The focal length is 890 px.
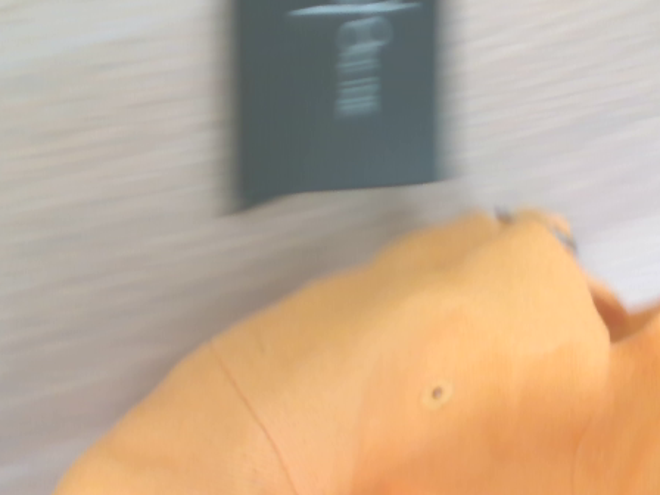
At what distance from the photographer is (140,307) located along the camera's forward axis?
244 mm

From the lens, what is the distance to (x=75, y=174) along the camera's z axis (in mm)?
241

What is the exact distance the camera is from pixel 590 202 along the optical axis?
260mm

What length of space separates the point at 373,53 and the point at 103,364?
0.114 metres

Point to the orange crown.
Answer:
(439, 432)

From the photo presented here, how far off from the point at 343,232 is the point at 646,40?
106 millimetres

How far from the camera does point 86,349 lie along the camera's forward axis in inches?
9.54

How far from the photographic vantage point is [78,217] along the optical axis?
0.241 metres

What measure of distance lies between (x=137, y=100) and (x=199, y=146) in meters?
0.020

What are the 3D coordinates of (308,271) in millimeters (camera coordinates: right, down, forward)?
(-6, 7, 251)

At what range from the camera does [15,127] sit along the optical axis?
9.36 inches

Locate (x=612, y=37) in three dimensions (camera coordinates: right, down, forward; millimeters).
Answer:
(82, -61, 261)

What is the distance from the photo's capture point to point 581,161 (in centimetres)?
25.9

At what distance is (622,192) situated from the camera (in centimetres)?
26.1

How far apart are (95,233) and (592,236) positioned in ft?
0.463
